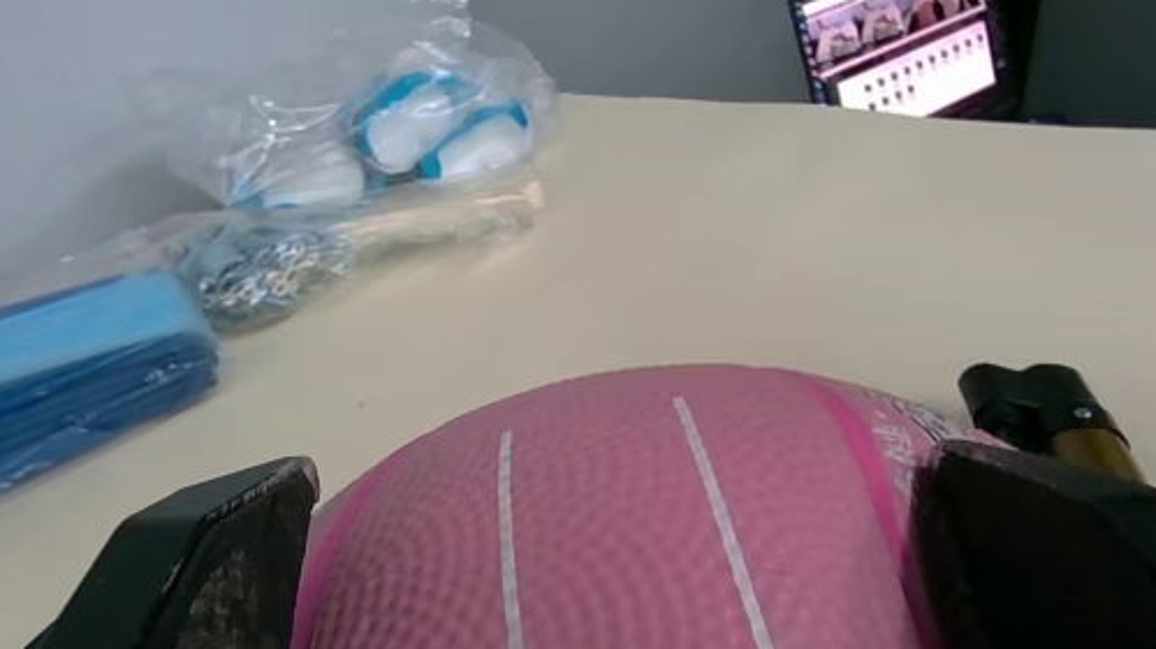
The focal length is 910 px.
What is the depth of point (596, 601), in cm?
7.8
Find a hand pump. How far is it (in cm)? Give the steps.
Position in the image: (1059, 418)
Edge pixels: (957, 381), (1121, 432)
Apparent span = √((1121 − 957)² + (432 − 381)²) = 172 px
Real span ≈ 5.6 cm
Depth = focal length × real span / apparent span = 910 × 5.6 / 172 = 29.6 cm
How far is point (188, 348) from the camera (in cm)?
43.9
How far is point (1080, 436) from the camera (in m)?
0.294
